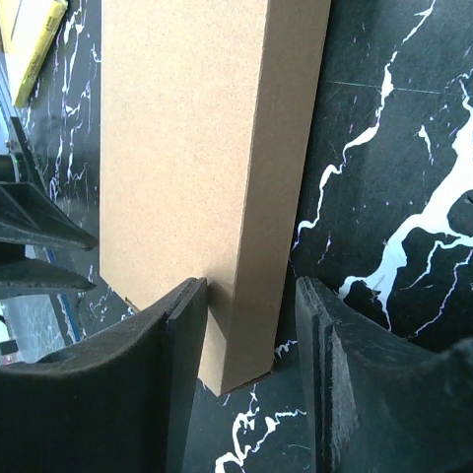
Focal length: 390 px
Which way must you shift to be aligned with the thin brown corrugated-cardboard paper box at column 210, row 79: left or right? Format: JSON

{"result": "left"}

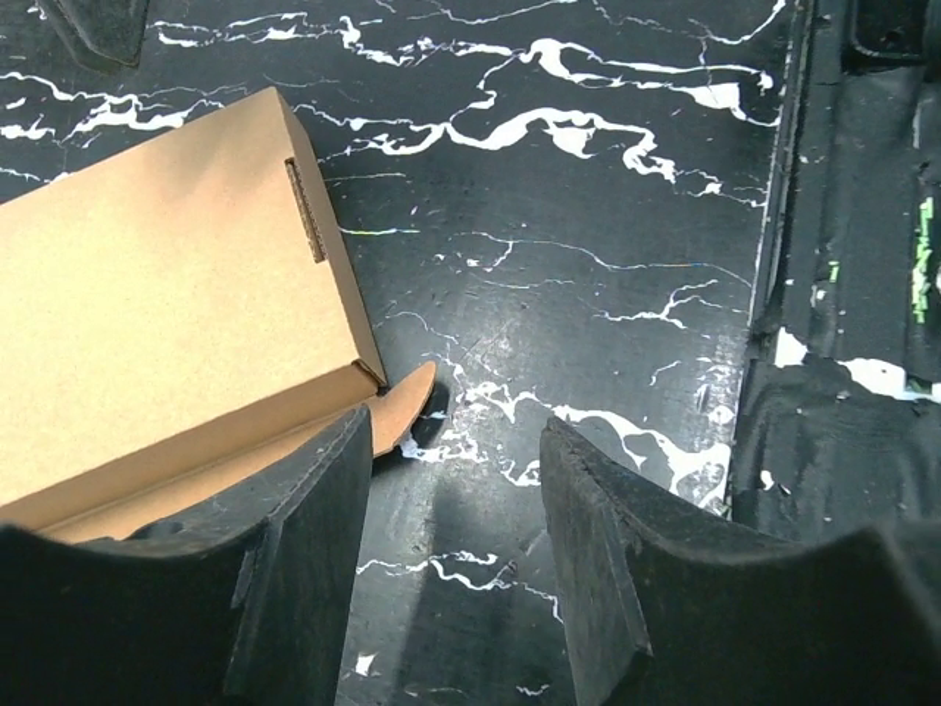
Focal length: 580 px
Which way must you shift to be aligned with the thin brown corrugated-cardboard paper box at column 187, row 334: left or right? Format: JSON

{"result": "left"}

